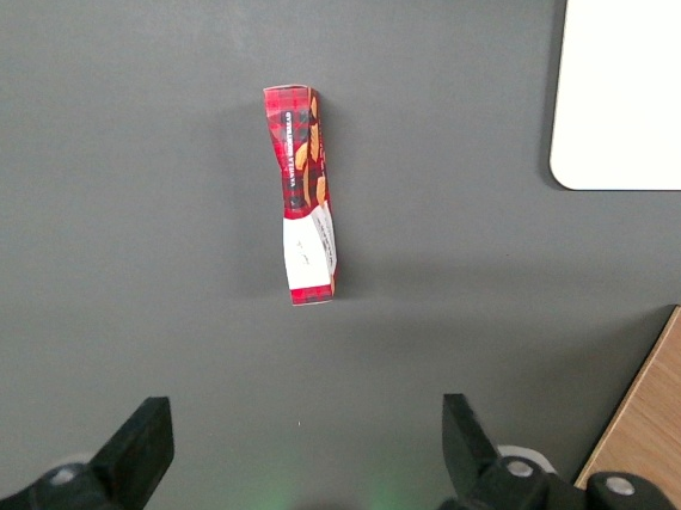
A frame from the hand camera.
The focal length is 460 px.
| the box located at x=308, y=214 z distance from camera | 45 centimetres. |
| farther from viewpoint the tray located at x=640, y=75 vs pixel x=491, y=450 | The tray located at x=640, y=75. |
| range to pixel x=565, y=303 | 58 centimetres. |
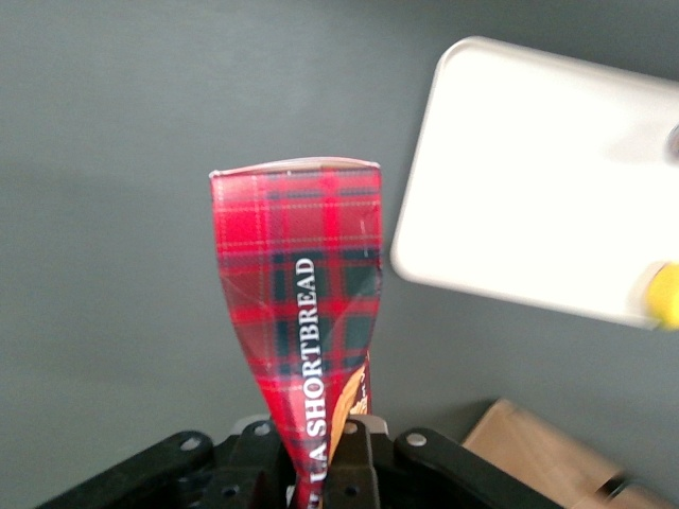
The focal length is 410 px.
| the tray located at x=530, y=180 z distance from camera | 47 centimetres. |
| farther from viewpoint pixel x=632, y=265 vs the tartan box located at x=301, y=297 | Pixel x=632, y=265. |
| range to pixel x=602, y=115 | 45 centimetres. |
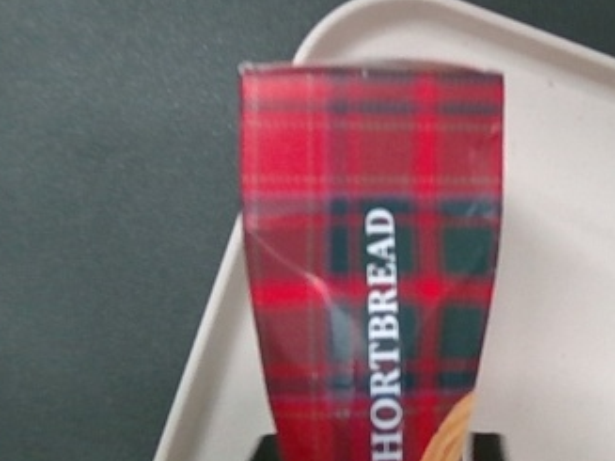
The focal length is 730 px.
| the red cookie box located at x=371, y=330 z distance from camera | 11 centimetres. |
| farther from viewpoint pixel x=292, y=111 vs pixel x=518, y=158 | Pixel x=518, y=158. |
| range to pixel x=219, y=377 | 21 centimetres. |
